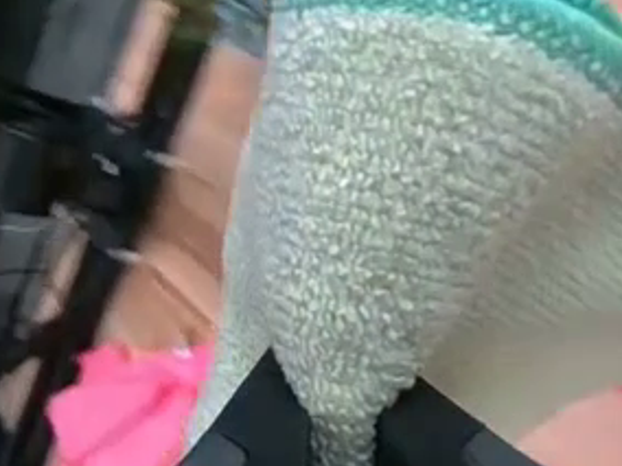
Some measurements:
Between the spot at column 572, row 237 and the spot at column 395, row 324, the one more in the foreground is the spot at column 395, row 324.
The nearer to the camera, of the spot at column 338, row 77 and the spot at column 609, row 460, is the spot at column 338, row 77.
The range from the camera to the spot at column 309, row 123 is 3.5 inches.
